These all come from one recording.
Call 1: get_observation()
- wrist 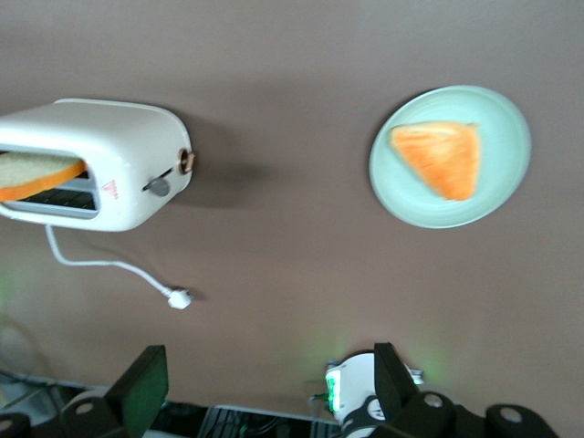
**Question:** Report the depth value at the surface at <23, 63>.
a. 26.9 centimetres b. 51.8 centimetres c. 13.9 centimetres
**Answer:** b. 51.8 centimetres

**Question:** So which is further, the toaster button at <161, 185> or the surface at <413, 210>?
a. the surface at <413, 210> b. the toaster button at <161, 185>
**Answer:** a. the surface at <413, 210>

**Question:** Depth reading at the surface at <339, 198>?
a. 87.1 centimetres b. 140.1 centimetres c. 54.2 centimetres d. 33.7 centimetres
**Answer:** c. 54.2 centimetres

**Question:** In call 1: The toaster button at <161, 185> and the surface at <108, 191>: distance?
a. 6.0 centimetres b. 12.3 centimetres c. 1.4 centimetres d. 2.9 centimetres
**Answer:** a. 6.0 centimetres

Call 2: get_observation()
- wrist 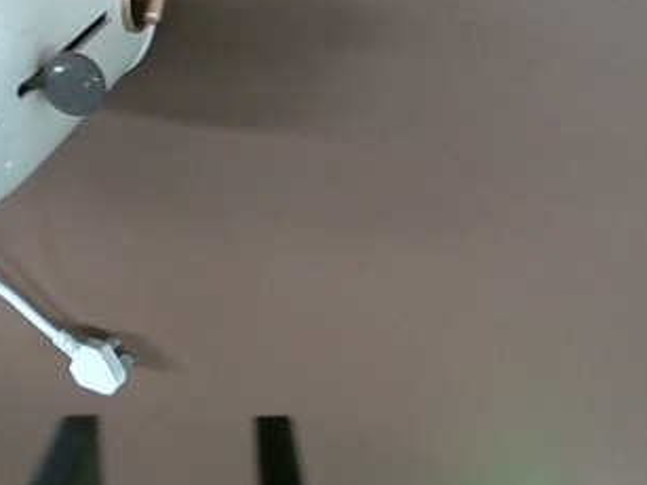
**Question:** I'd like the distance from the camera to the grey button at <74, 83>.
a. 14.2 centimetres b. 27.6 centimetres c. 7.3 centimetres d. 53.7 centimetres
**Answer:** b. 27.6 centimetres

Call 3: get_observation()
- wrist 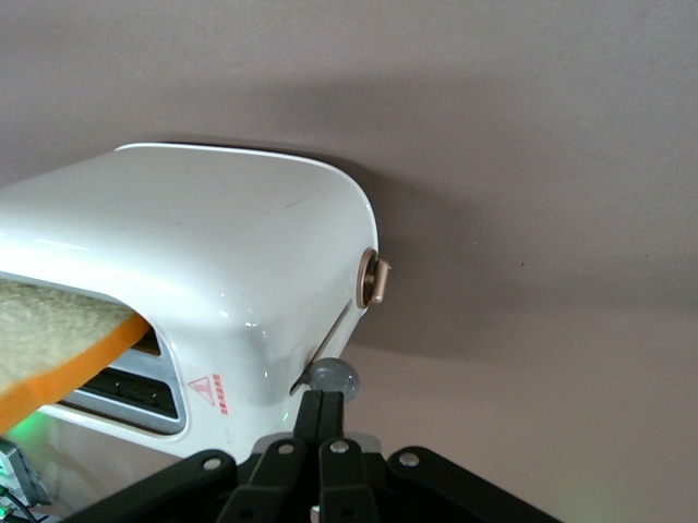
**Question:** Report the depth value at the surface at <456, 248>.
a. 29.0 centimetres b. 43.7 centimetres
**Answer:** a. 29.0 centimetres

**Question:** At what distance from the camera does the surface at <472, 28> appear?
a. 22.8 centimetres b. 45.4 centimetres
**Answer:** a. 22.8 centimetres

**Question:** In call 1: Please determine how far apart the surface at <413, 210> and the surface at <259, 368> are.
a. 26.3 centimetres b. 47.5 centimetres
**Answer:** b. 47.5 centimetres

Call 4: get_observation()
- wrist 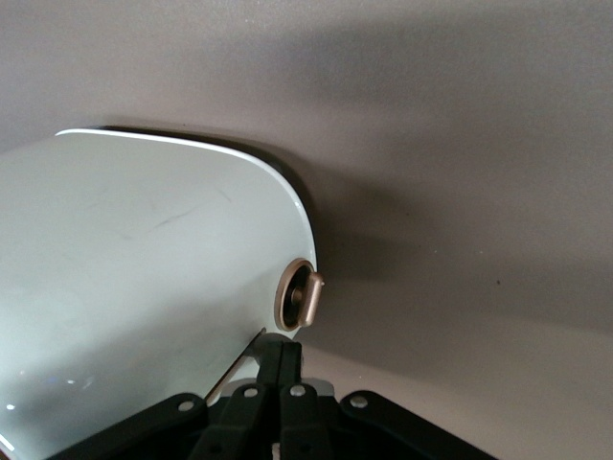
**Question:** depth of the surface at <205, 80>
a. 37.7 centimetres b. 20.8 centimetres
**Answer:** b. 20.8 centimetres

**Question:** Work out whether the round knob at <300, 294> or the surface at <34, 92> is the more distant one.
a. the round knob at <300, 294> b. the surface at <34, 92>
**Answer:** b. the surface at <34, 92>

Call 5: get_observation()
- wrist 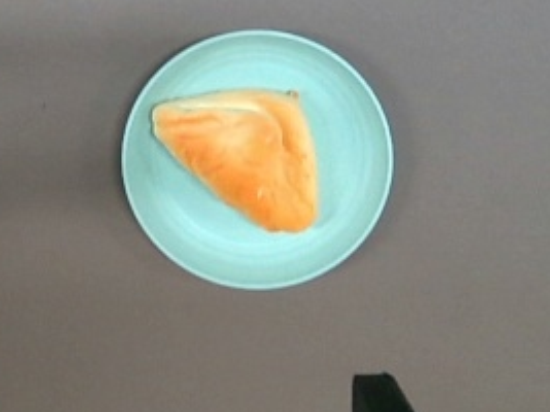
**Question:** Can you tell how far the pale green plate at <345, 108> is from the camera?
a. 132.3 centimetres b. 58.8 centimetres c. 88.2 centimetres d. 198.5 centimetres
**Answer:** b. 58.8 centimetres

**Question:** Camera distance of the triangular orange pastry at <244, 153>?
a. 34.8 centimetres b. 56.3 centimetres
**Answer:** b. 56.3 centimetres

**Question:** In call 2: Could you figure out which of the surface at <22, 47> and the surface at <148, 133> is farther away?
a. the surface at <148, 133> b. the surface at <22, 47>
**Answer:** a. the surface at <148, 133>

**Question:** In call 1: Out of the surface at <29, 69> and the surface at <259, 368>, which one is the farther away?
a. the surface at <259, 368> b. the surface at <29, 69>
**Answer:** a. the surface at <259, 368>

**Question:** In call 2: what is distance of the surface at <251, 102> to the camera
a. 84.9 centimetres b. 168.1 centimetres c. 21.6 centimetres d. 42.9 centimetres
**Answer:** d. 42.9 centimetres

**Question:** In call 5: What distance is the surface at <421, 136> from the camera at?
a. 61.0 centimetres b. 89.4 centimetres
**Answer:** a. 61.0 centimetres

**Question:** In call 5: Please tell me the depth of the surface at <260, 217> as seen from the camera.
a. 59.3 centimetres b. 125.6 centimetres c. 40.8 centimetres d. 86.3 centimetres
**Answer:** a. 59.3 centimetres

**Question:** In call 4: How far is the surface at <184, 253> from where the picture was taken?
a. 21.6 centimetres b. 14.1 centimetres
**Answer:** b. 14.1 centimetres

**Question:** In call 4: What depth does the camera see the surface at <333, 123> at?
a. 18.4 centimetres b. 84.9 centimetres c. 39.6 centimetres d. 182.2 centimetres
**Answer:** a. 18.4 centimetres

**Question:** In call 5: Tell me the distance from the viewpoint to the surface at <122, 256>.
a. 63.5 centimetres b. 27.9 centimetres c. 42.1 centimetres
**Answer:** a. 63.5 centimetres

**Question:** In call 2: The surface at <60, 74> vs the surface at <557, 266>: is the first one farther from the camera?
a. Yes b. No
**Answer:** b. No

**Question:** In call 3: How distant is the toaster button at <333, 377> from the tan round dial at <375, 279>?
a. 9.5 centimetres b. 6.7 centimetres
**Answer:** a. 9.5 centimetres

